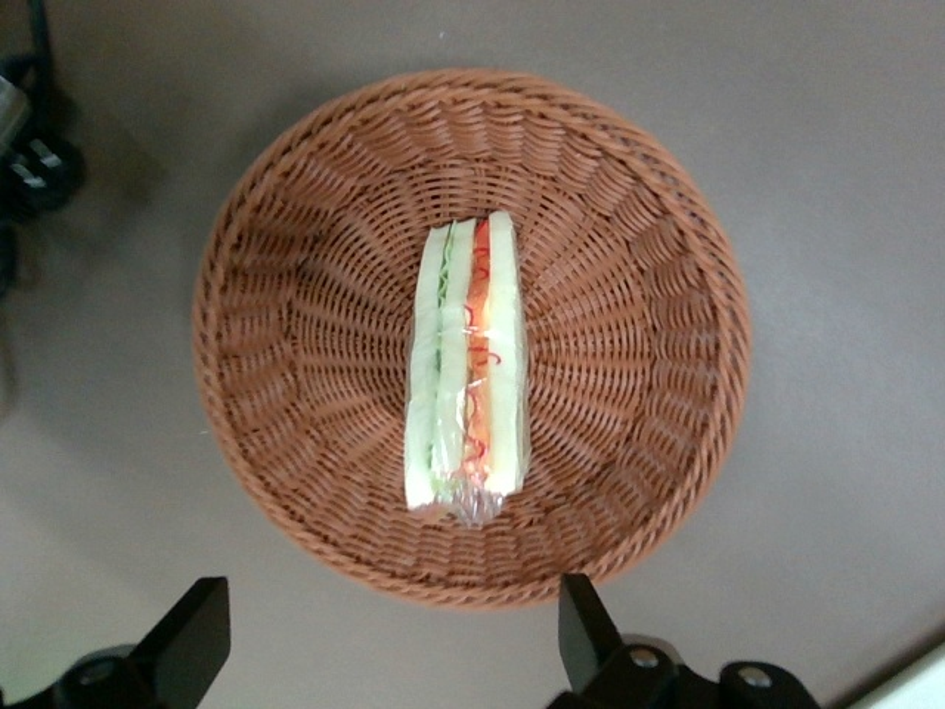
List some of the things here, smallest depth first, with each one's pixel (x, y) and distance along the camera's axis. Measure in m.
- wrapped sandwich: [467, 443]; 0.266 m
- brown wicker basket: [637, 306]; 0.326 m

